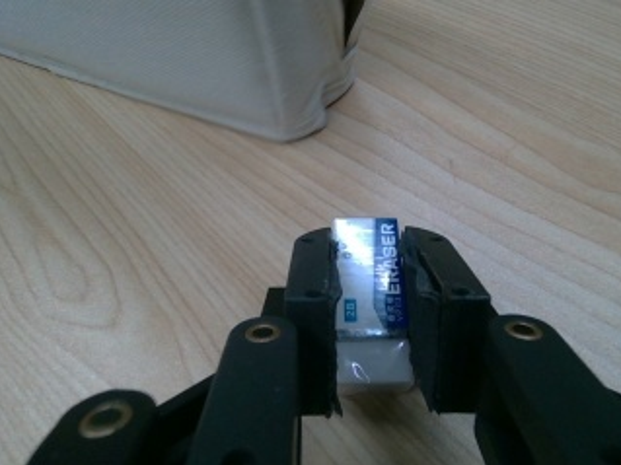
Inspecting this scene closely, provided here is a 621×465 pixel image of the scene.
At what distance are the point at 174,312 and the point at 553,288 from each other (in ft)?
0.34

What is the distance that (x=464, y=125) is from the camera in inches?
5.57

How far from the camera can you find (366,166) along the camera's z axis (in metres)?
0.14

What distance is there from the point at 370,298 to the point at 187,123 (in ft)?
0.34

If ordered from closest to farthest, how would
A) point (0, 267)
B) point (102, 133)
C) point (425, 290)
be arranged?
point (425, 290)
point (0, 267)
point (102, 133)

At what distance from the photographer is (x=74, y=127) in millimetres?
159

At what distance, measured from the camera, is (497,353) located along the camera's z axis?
0.195 ft

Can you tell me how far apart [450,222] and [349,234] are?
45mm

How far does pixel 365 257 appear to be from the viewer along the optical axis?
0.292ft

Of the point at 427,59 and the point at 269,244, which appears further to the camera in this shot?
the point at 427,59

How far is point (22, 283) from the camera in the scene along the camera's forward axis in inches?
4.98

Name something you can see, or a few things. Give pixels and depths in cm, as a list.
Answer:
- eraser (370, 292): 8.5 cm

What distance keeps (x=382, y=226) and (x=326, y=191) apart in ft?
0.14

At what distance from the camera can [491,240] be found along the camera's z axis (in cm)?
11.8

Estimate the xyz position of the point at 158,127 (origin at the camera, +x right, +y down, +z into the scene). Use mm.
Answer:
(-54, -38, 155)

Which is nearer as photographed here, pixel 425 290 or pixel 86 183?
pixel 425 290

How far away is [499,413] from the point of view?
0.06m

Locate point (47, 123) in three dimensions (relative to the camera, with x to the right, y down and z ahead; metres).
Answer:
(-0.097, -0.041, 0.162)
